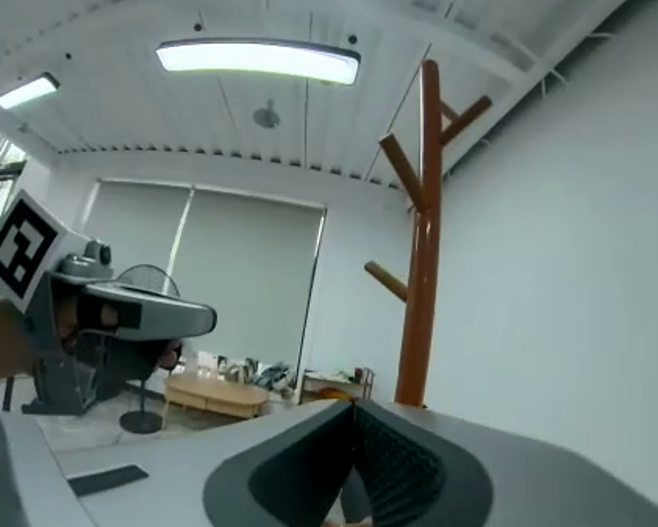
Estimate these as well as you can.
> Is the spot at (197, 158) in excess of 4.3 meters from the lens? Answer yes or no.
no
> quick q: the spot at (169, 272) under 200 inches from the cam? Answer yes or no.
yes
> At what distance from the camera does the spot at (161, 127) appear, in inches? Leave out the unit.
86.2
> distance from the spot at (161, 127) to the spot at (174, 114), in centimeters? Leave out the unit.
33.3
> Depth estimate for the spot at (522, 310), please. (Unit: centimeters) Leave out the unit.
98.6
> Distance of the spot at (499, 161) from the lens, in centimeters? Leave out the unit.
136.5
